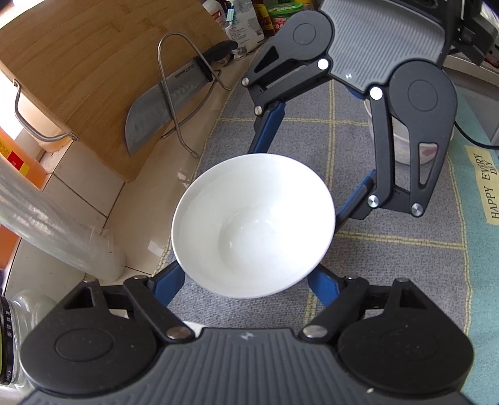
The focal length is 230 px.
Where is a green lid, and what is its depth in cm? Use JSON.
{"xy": [279, 11], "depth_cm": 39.7}
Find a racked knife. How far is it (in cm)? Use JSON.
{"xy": [148, 116], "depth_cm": 22.5}
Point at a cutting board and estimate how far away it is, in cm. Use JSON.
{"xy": [82, 61], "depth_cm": 15.6}
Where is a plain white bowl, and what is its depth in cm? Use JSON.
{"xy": [253, 224], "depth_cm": 17.7}
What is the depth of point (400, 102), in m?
0.09
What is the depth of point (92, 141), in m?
0.18
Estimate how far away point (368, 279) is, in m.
0.17
